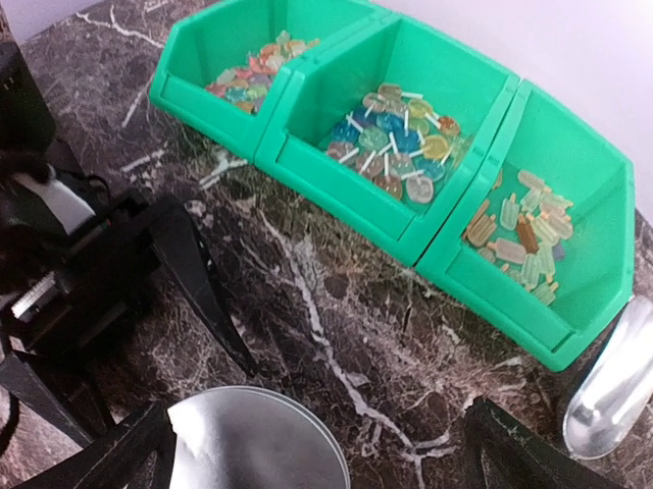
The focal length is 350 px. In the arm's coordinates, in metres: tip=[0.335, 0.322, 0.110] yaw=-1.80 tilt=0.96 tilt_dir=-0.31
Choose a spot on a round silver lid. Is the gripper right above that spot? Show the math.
Round silver lid: pixel (243, 437)
Where the gripper would land: (310, 422)
Error right in the image ≈ -0.025 m
Error up in the image ≈ -0.007 m
Image right, in the arm's axes = (cos(yaw), sin(yaw)) = (cos(-1.80), sin(-1.80)) = (-0.227, -0.974)
Image up, in the arm's axes = (-sin(yaw), cos(yaw)) = (0.974, -0.227)
Move = error right × image right + error up × image up = -0.025 × (-0.227, -0.974) + (-0.007) × (0.974, -0.227) = (-0.001, 0.026) m
New position = tip + move = (0.335, 0.322) + (-0.001, 0.026) = (0.334, 0.348) m
Length of the move = √((-0.001)² + 0.026²) = 0.026 m
Lined up (within 0.02 m)? 0.026 ≥ 0.02, so no
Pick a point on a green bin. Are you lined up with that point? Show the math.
Green bin: pixel (543, 140)
Where the gripper would land: (310, 422)
Error right in the image ≈ 0.197 m
Error up in the image ≈ 0.196 m
Image right, in the arm's axes = (cos(yaw), sin(yaw)) = (cos(-1.80), sin(-1.80)) = (-0.227, -0.974)
Image up, in the arm's axes = (-sin(yaw), cos(yaw)) = (0.974, -0.227)
Move = error right × image right + error up × image up = 0.197 × (-0.227, -0.974) + 0.196 × (0.974, -0.227) = (0.146, -0.236) m
New position = tip + move = (0.335, 0.322) + (0.146, -0.236) = (0.481, 0.086) m
Length of the move = √(0.146² + (-0.236)²) = 0.278 m
Lined up (within 0.02 m)? 0.278 ≥ 0.02, so no
